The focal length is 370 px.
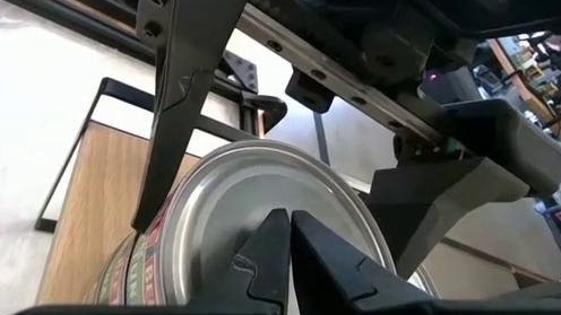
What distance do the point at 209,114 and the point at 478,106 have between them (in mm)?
352

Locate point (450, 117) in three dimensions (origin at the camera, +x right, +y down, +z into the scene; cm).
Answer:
(6.7, -1.5, 14.8)

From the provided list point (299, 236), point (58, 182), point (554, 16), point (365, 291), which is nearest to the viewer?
point (365, 291)

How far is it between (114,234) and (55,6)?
338 mm

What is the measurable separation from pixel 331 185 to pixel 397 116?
4.9 cm

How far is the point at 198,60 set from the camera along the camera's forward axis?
0.099m

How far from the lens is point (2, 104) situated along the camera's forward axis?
0.303 metres

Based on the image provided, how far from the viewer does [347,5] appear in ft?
0.404

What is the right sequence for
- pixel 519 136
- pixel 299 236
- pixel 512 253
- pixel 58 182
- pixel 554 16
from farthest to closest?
pixel 512 253 → pixel 58 182 → pixel 519 136 → pixel 554 16 → pixel 299 236

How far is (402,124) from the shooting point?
158 mm

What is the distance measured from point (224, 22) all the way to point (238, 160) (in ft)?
0.130

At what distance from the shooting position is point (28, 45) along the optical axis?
347 millimetres

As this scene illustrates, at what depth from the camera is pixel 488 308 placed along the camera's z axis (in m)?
0.036

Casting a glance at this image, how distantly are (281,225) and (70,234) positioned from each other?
107 mm

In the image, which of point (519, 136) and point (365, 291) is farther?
point (519, 136)

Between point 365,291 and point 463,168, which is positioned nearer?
point 365,291

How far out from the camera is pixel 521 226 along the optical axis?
3.331 meters

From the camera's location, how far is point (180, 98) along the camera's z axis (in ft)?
0.325

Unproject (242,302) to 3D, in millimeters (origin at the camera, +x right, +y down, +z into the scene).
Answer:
(-6, 23, 57)

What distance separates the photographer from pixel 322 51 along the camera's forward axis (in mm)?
135

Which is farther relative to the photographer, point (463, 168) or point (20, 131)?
point (20, 131)

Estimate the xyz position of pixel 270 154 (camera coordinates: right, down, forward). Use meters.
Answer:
(-0.003, -0.001, 0.118)

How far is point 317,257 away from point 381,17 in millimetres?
86
